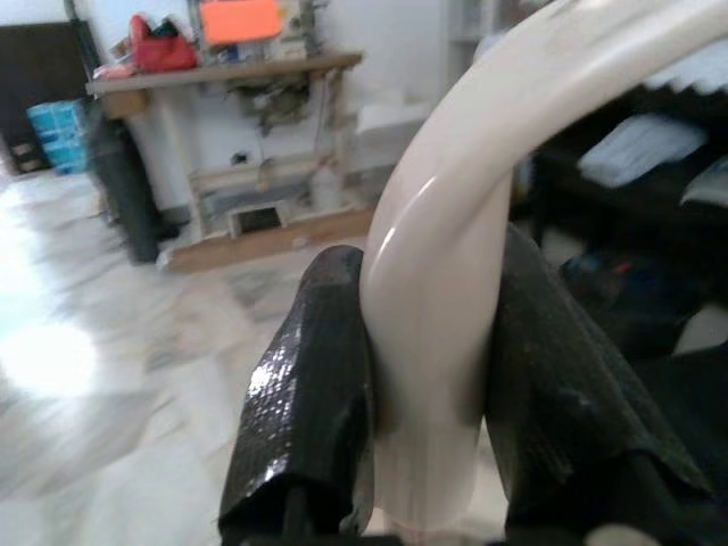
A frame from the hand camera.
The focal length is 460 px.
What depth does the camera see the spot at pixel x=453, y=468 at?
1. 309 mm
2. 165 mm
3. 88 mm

3

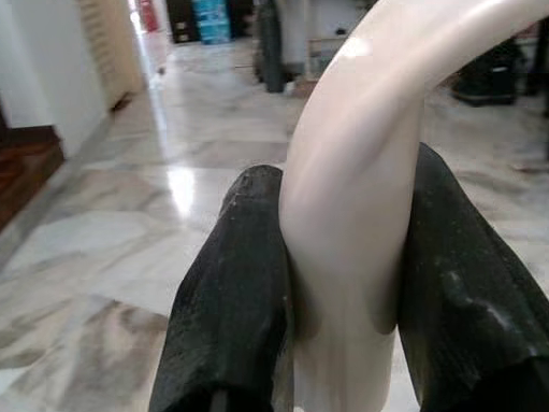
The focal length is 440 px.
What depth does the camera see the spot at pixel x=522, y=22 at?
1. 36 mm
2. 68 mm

2

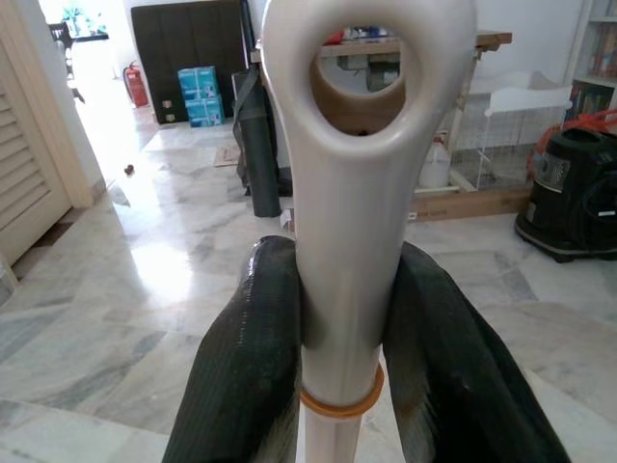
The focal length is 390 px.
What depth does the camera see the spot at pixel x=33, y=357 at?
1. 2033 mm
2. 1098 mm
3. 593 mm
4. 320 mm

2

